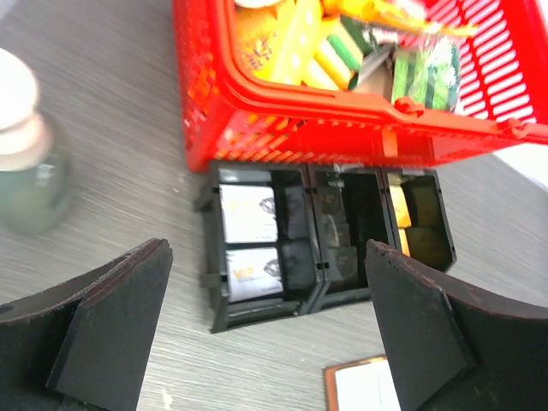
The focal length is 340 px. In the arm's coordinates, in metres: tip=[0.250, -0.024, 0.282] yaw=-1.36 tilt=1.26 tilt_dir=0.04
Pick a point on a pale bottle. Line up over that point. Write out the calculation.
Pale bottle: pixel (26, 170)
Where the gripper would land: (163, 295)
Error right in the image ~ -0.117 m
Error up in the image ~ 0.063 m
Image right, in the arm's axes = (cos(yaw), sin(yaw)) = (cos(-1.36), sin(-1.36)) = (0.209, -0.978)
Image up, in the arm's axes = (-sin(yaw), cos(yaw)) = (0.978, 0.209)
Move = error right * image right + error up * image up = -0.117 * (0.209, -0.978) + 0.063 * (0.978, 0.209) = (0.037, 0.128) m
Target = tip + move = (0.250, -0.024) + (0.037, 0.128) = (0.287, 0.104) m
Distance to move = sqrt(0.037**2 + 0.128**2) = 0.133 m
Lined up to begin with (within 0.02 m)? 0.133 >= 0.02, so no
